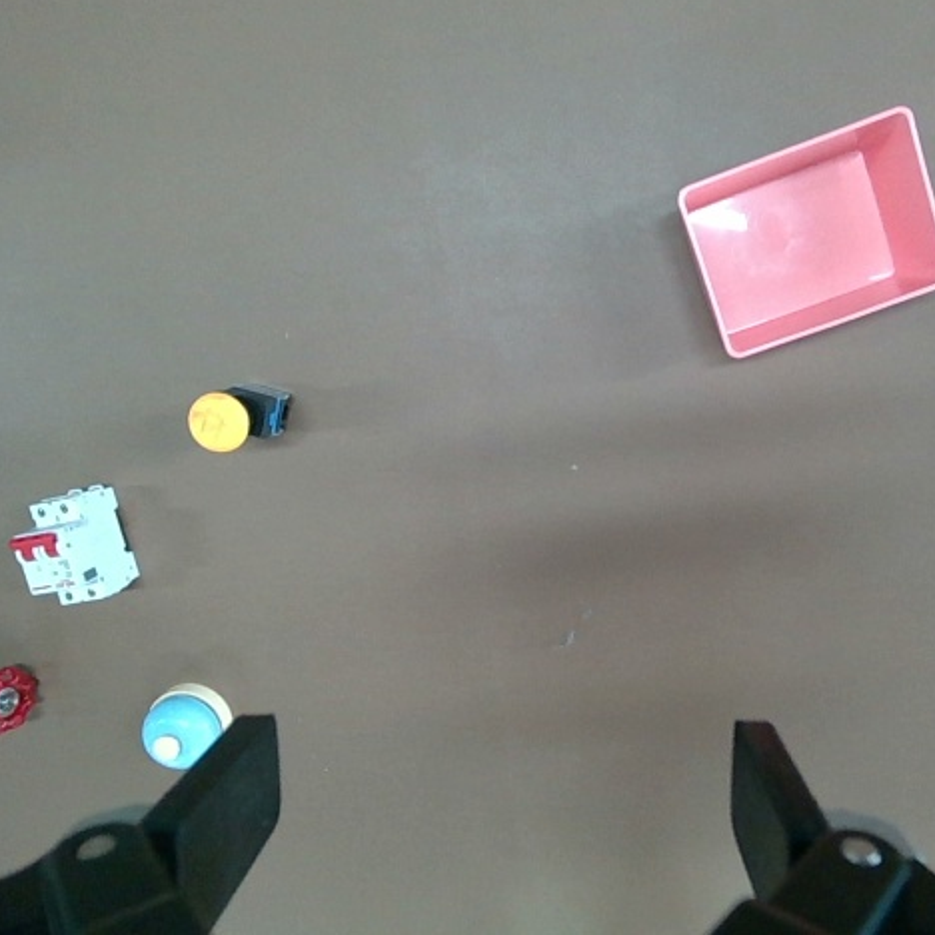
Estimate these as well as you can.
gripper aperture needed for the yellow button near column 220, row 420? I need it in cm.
3.8 centimetres
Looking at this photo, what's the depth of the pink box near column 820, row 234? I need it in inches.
20.8 inches
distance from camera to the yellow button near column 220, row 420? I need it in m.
0.495 metres
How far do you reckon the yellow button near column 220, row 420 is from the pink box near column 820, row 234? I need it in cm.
41.8 centimetres
